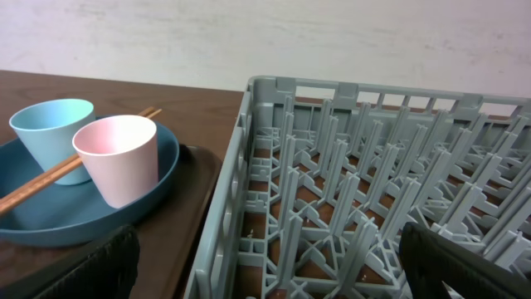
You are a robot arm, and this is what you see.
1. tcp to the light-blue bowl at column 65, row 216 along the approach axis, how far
Around 15.3 cm.
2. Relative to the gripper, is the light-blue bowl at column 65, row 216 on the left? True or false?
True.
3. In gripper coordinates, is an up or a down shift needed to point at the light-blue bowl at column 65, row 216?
Down.
